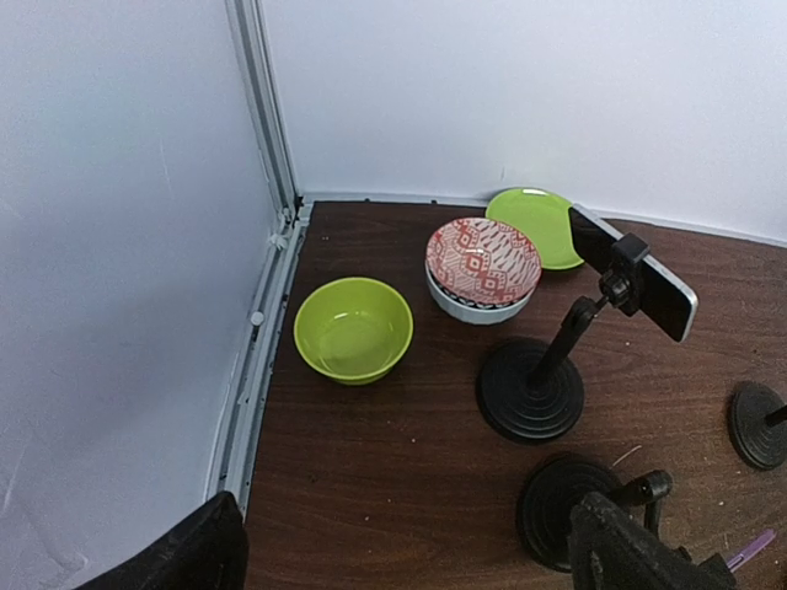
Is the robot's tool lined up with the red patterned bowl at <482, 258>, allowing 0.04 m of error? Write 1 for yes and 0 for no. 0
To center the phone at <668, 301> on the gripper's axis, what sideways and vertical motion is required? Shift 20.3 cm right and 2.4 cm down.
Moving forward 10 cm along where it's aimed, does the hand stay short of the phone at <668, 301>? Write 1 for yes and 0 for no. 1
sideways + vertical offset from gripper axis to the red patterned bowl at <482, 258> Move 8.3 cm right and 5.2 cm down.
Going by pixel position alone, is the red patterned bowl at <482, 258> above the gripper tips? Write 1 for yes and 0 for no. 1.
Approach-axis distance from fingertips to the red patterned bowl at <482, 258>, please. It's 38.0 cm.
